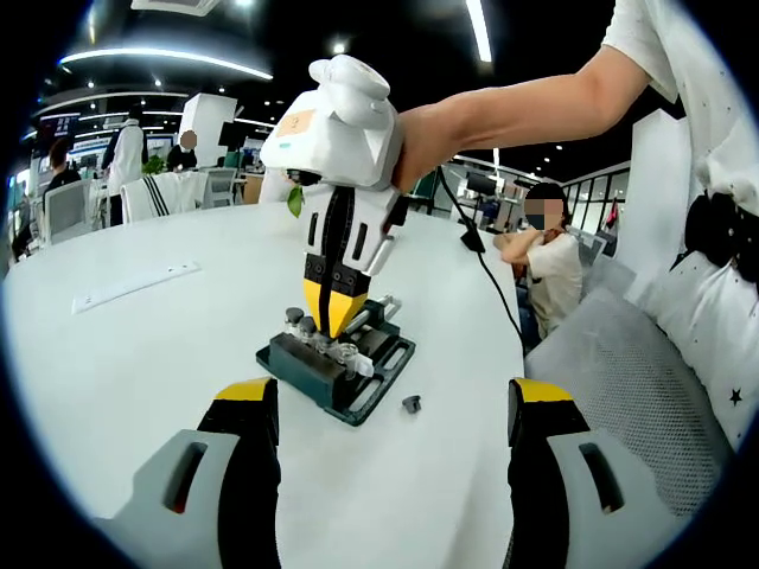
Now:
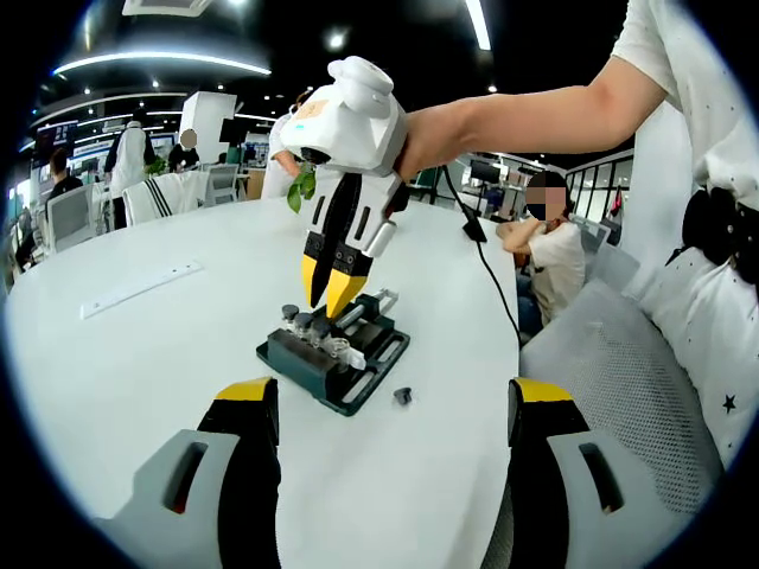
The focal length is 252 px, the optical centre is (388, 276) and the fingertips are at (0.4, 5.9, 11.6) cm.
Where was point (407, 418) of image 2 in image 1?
[414, 427]
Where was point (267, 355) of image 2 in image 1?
[268, 359]
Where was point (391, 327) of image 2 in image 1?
[397, 334]
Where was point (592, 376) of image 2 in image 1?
[598, 379]
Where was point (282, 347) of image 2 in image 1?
[285, 352]
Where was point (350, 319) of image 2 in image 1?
[355, 324]
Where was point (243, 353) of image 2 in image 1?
[242, 357]
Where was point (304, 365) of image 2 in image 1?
[308, 371]
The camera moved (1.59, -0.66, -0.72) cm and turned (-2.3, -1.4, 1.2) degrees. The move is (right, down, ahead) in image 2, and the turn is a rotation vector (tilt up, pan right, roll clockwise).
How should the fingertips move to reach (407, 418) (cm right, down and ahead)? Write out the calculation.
Same point in image 1: (414, 427)
Lens distortion: too large to triangulate
Depth by eye ≈ 21.7 cm
Right of the camera ≈ 1.9 cm
Down from the camera ≈ 13.9 cm
From the fingertips = (right, down, depth) − fingertips = (1.9, 13.9, 21.7) − (0.4, 5.9, 11.6) = (1.5, 8.0, 10.1) cm
Is that point where the fingertips would close? no
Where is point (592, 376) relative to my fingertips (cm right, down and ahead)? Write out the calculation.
Same point in image 1: (598, 379)
Lens distortion: too large to triangulate
Depth by eye ≈ 19.7 cm
Right of the camera ≈ 23.1 cm
Down from the camera ≈ 11.3 cm
From the fingertips = (right, down, depth) − fingertips = (23.1, 11.3, 19.7) − (0.4, 5.9, 11.6) = (22.7, 5.4, 8.1) cm
Is that point where the fingertips would close? no
